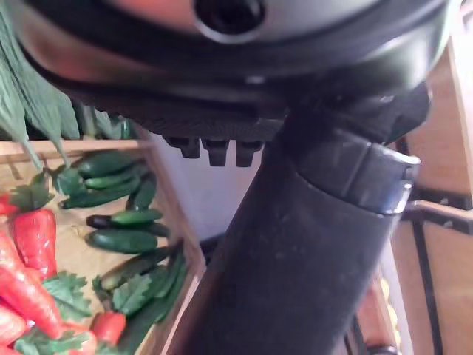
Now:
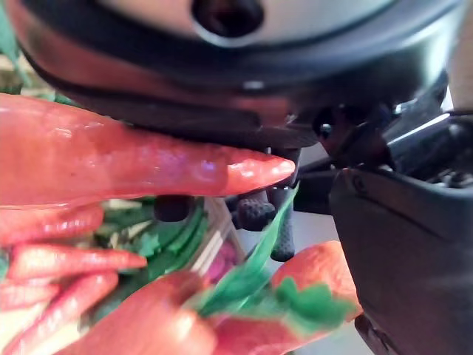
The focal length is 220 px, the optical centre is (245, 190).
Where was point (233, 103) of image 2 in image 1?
on the gripper
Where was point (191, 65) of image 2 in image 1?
on the gripper
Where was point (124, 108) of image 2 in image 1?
on the gripper
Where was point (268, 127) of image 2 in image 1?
on the gripper
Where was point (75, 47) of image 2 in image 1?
on the gripper
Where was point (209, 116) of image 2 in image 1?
on the gripper
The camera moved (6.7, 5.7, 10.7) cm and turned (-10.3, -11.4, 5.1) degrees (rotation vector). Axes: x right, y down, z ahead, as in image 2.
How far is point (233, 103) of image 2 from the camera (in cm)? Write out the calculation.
Same point in image 1: it moves with the camera, so can't triangulate
Estimated depth ~ 5.0 cm
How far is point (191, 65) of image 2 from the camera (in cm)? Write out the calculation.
Same point in image 1: it moves with the camera, so can't triangulate
Estimated depth ~ 4.3 cm
